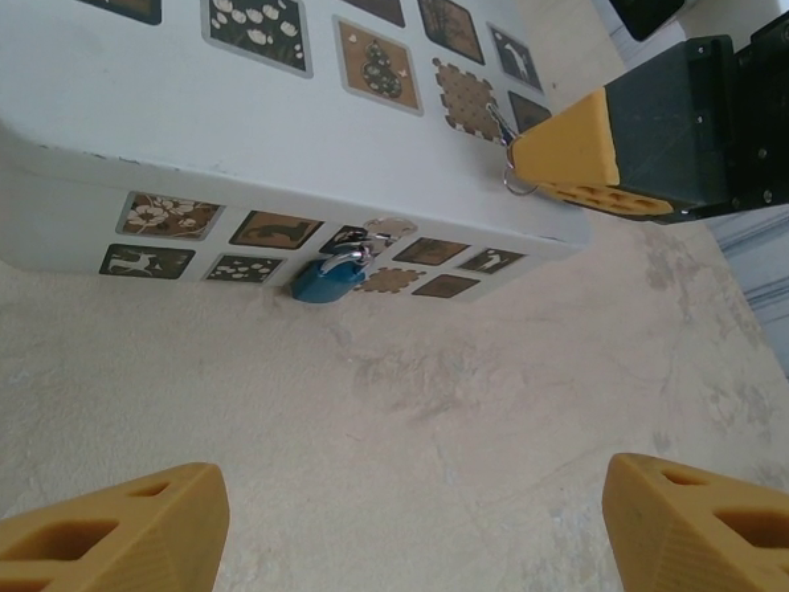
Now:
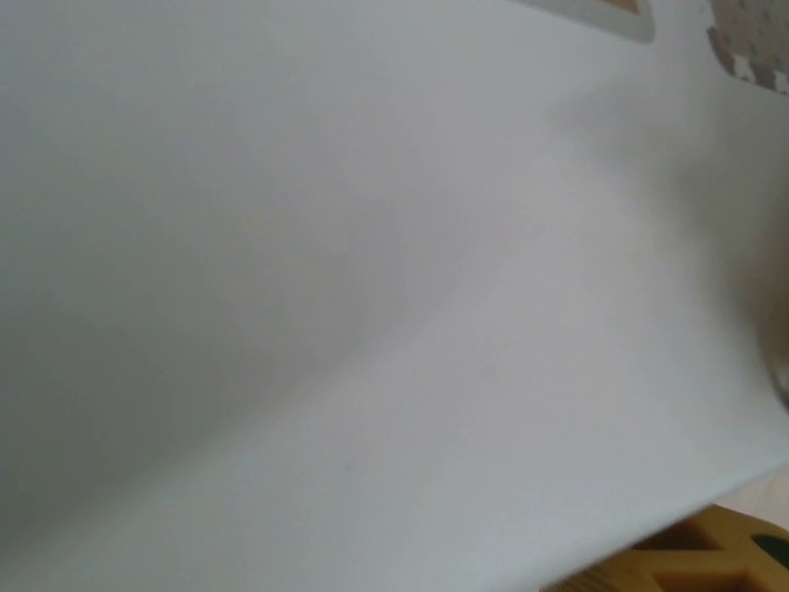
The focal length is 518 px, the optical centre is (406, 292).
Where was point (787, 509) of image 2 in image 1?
[573, 426]
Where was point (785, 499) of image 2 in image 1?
[573, 421]
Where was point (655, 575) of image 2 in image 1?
on the gripper
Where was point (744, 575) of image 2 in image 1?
on the gripper
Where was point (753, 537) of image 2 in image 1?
on the gripper
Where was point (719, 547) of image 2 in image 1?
on the gripper
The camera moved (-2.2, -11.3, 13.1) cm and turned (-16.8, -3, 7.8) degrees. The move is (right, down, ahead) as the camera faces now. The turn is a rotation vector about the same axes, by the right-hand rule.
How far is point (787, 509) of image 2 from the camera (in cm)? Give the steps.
In image 1: (573, 426)
Lens distortion: small
Without the rotation = (573, 426) rotated by (16.8, 3, -7.8) degrees = (605, 247)
Shift in y = 247 - 509 = -262 px
Pixels from centre = 247 - 292 = -45 px
Depth = (focal length * move down - pixels from centre * move ahead) / shift = (518 * (-11.3) - (-45) * 13.1) / (-262) = (-5853.4 - (-589.5)) / (-262) = -5263.9 / (-262) = 20.1 cm
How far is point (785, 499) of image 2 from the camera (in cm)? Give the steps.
In image 1: (573, 421)
Lens distortion: small
Without the rotation = (573, 421) rotated by (16.8, 3, -7.8) degrees = (605, 242)
Shift in y = 242 - 499 = -257 px
Pixels from centre = 242 - 292 = -50 px
Depth = (focal length * move down - pixels from centre * move ahead) / shift = (518 * (-11.3) - (-50) * 13.1) / (-257) = (-5853.4 - (-655)) / (-257) = -5198.4 / (-257) = 20.2 cm
